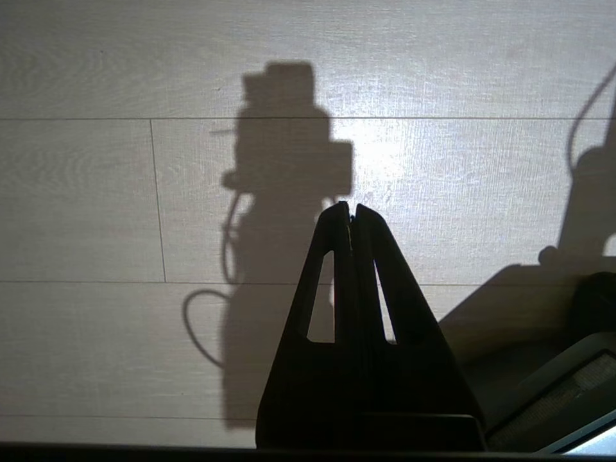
Q1. Depth of pixel (124, 267) from the viewer? No need to be exact.
A1. 522 mm

Q2. In this picture, how far from the camera is pixel (364, 163)? No need to be exact.
A2. 481 mm

Q3. What's the depth of pixel (173, 28) in this frame? No need to be exact.
A3. 454 mm

